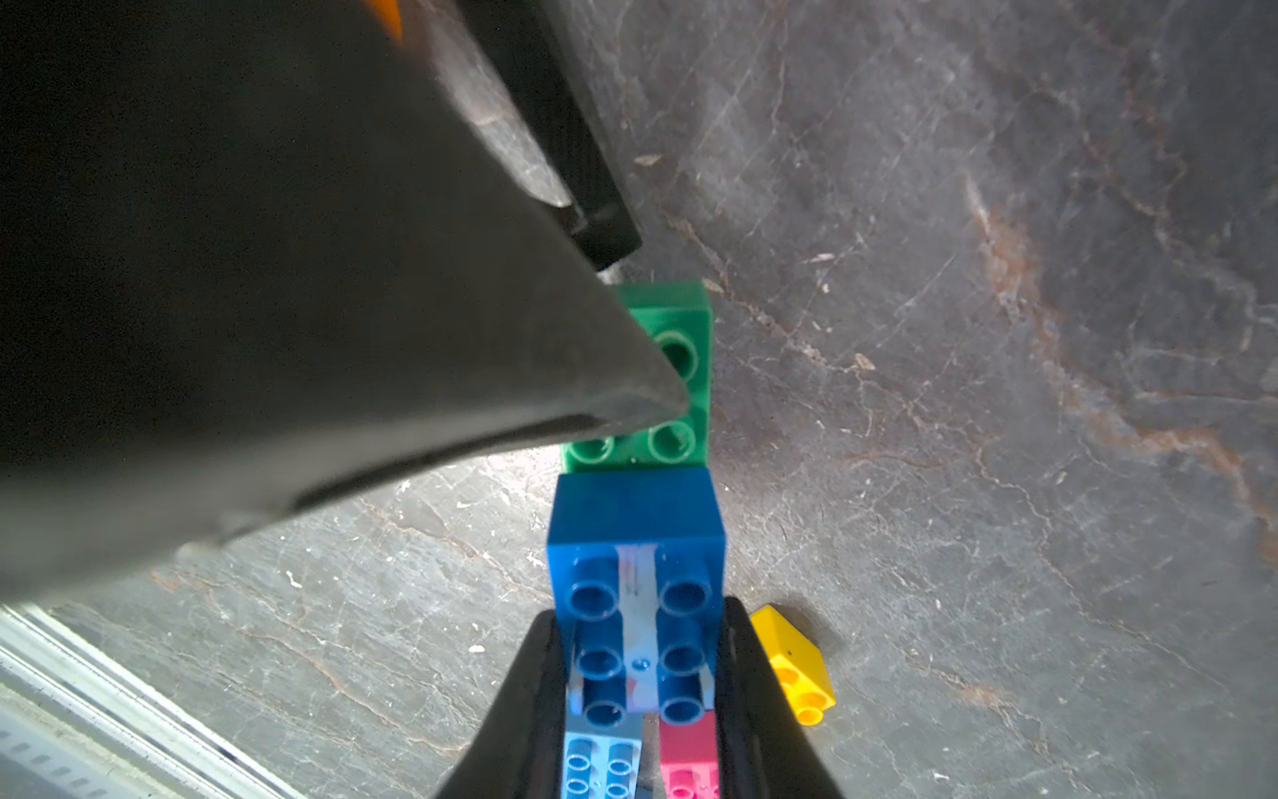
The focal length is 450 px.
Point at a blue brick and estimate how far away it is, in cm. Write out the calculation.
Location: (636, 525)
Edge pixels: (636, 471), (636, 712)
Span in pixels = 712 - 471 = 241 px
Real span ~ 4.8 cm
Depth = focal length * real span / span in pixels = 450 * 4.8 / 241 = 9.0 cm
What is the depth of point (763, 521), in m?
0.15
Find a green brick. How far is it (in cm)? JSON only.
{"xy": [663, 442], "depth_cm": 9.3}
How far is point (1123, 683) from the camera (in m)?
0.17
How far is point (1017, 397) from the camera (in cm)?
12.5
